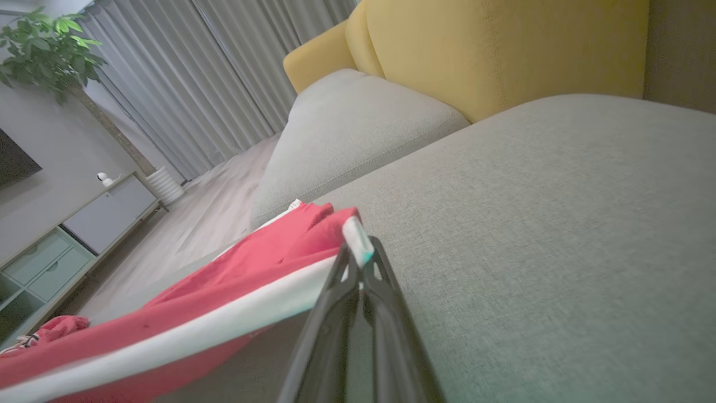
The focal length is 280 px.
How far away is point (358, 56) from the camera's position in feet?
6.433

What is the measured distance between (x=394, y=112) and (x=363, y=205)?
0.424m

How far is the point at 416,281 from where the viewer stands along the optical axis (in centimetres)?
21.3

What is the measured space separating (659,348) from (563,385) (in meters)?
0.049

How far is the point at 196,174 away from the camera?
3771 mm

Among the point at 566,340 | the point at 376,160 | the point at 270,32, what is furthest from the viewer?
the point at 270,32

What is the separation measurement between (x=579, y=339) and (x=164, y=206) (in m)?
3.455

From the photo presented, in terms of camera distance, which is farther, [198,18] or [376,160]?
[198,18]

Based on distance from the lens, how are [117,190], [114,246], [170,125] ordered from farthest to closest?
[170,125] → [117,190] → [114,246]

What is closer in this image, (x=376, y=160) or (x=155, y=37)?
(x=376, y=160)

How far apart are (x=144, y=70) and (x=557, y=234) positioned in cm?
427.0

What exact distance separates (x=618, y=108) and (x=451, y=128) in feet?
0.980

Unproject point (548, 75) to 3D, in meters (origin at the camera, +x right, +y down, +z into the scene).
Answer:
(0.328, -0.258, 0.464)

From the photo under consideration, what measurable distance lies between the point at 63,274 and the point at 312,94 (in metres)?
2.008

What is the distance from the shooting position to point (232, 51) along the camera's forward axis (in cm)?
310.3

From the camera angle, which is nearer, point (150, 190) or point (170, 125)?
point (150, 190)

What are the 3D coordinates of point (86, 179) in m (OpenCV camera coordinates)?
(-2.513, -0.416, 2.455)

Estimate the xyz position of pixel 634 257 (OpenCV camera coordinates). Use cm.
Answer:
(16.7, 2.0, 16.0)

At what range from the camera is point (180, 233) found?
79.48 inches

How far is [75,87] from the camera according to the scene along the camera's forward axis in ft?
8.089

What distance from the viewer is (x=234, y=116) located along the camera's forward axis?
3.456 metres

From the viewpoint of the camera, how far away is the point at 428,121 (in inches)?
22.92

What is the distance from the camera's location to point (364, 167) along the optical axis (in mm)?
576
